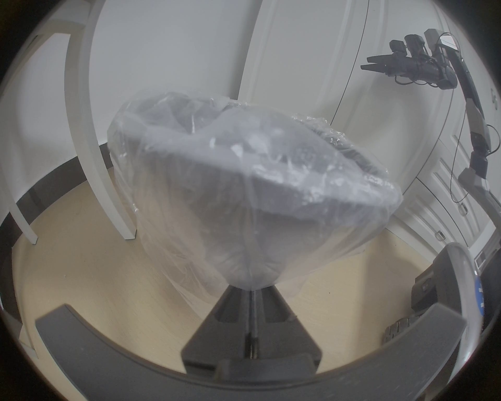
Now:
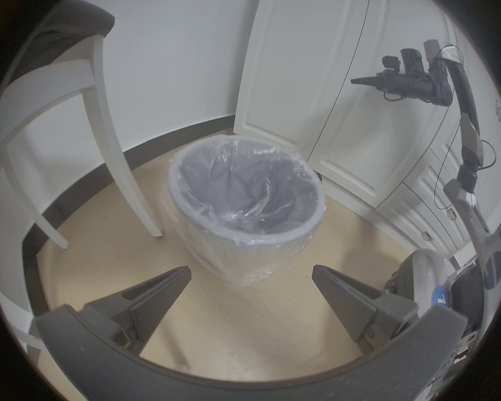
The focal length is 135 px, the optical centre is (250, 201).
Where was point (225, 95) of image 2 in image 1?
[225, 92]
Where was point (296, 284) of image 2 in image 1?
[317, 304]
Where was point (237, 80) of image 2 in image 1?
[237, 78]
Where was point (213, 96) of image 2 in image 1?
[212, 90]
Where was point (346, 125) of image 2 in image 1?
[357, 115]
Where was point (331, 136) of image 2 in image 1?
[342, 127]
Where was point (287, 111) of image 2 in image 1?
[293, 101]
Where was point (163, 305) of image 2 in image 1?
on the gripper
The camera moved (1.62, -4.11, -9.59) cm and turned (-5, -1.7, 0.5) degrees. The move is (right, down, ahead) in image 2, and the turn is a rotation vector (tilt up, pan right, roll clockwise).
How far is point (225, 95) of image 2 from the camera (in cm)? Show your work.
Same point in image 1: (225, 92)
Lens distortion: too large to triangulate
Depth by eye ≈ 69.9 cm
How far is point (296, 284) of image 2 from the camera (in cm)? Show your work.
Same point in image 1: (317, 304)
Lens distortion: too large to triangulate
Depth by eye ≈ 31.5 cm
